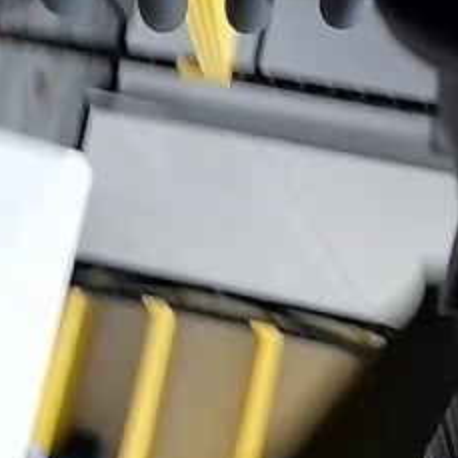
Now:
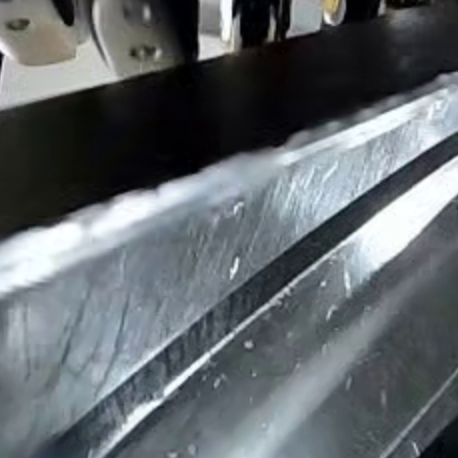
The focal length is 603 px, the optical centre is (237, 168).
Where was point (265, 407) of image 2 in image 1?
out of view
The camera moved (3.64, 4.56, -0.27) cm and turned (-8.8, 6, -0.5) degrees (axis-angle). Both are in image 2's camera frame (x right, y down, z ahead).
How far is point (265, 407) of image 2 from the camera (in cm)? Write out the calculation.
Match in image 1: out of view, so can't triangulate
Estimated depth ≈ 12.1 cm
